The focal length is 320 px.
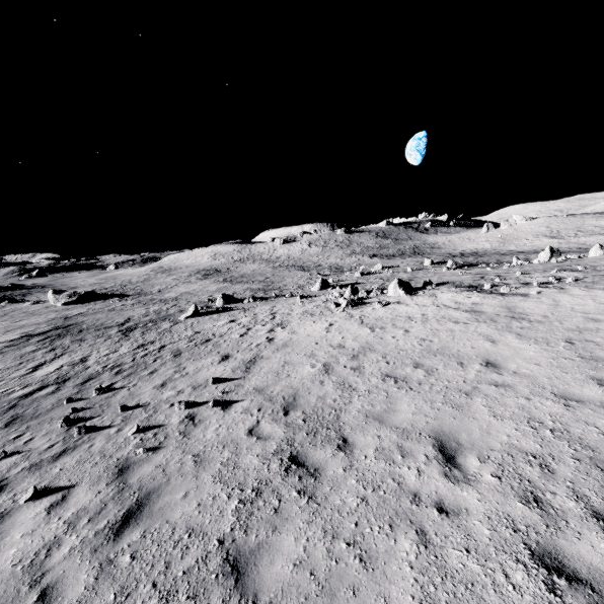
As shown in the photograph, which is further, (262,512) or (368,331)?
(368,331)

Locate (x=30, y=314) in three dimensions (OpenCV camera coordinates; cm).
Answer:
(-3627, 176, 4369)

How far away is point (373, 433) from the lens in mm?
7010

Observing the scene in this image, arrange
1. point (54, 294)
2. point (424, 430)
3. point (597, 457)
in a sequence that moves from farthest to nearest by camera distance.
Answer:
point (54, 294) → point (424, 430) → point (597, 457)

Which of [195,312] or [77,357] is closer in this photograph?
[77,357]

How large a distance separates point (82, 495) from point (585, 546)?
843 cm

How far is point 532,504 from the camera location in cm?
463

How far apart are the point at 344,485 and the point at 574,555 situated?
3.12 metres

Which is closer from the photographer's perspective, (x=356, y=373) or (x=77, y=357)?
(x=356, y=373)

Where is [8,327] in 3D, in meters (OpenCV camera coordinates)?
(-30.30, 2.72, 33.73)

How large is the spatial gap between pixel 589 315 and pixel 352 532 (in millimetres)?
10851

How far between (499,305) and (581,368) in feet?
21.5

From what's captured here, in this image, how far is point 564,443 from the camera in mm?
5616

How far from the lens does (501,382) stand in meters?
7.91

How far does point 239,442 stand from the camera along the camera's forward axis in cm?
751

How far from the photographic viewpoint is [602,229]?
200 feet

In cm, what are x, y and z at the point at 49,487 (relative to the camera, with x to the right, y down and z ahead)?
(-547, 404, 703)

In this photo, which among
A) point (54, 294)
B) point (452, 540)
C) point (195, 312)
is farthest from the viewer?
point (54, 294)

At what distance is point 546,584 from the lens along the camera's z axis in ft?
12.0

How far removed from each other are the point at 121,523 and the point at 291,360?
7.55m

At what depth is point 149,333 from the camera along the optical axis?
2373cm

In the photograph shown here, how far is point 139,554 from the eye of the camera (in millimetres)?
4973

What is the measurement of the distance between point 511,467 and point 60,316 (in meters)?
45.6
